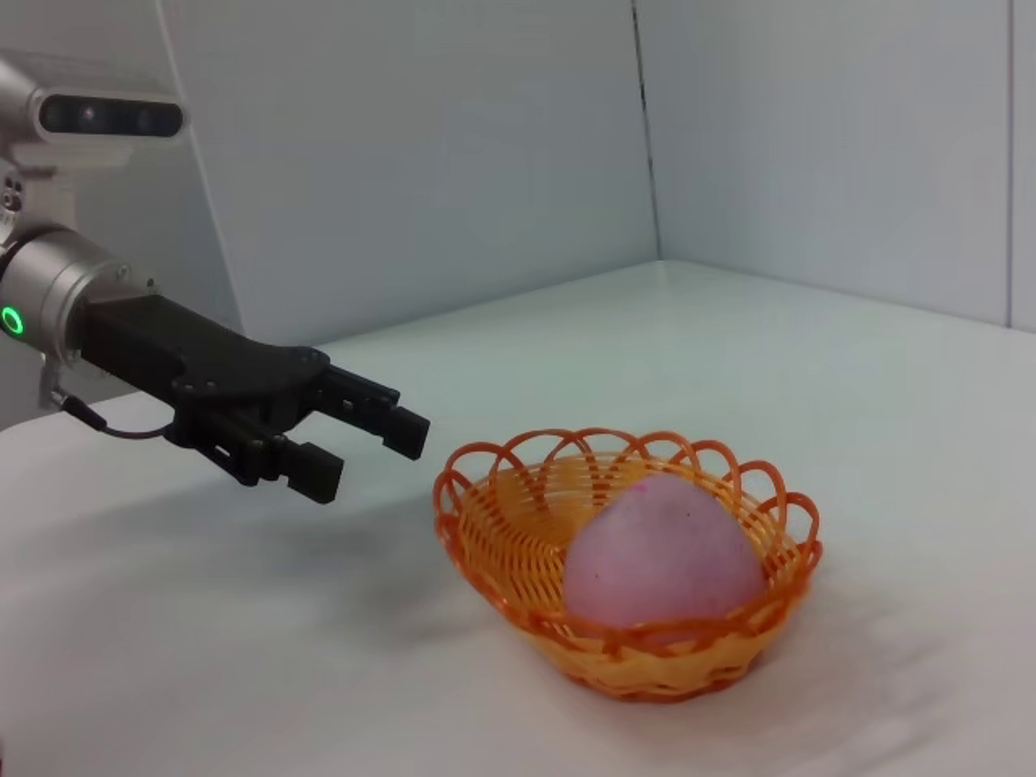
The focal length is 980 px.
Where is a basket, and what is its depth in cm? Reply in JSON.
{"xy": [505, 525], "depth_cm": 40.4}
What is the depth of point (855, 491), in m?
0.428
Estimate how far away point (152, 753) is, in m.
0.329
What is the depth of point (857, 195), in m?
0.683
